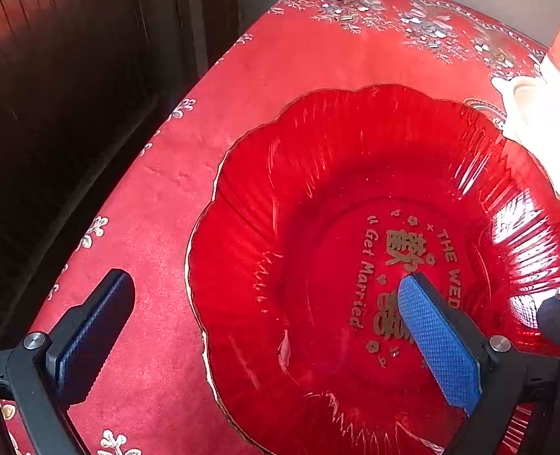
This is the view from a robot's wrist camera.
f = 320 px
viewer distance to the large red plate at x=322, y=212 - 17.1 cm
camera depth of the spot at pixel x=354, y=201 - 17.8 cm
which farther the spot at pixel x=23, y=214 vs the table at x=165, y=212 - the spot at pixel x=23, y=214
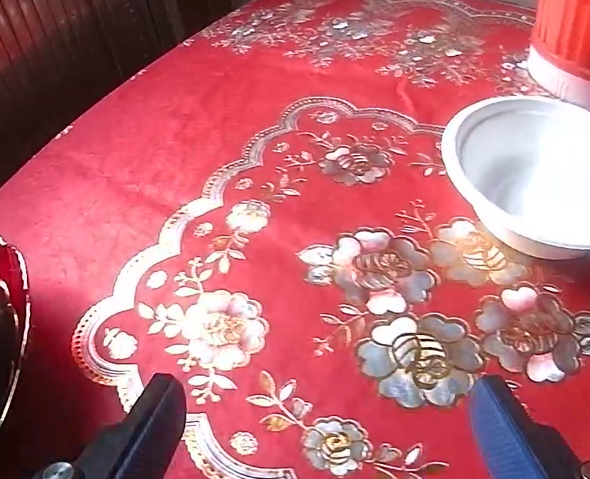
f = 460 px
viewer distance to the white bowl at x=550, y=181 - 26.6 cm
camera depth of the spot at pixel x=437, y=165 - 29.9 cm
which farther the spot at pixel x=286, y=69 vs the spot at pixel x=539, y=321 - the spot at pixel x=286, y=69
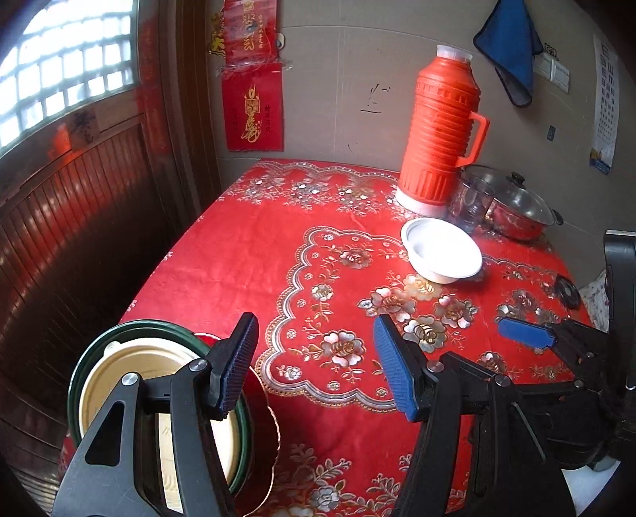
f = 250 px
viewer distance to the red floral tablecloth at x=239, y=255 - 35.3 cm
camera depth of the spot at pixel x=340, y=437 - 18.1 cm
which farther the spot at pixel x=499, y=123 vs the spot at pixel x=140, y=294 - the spot at pixel x=499, y=123
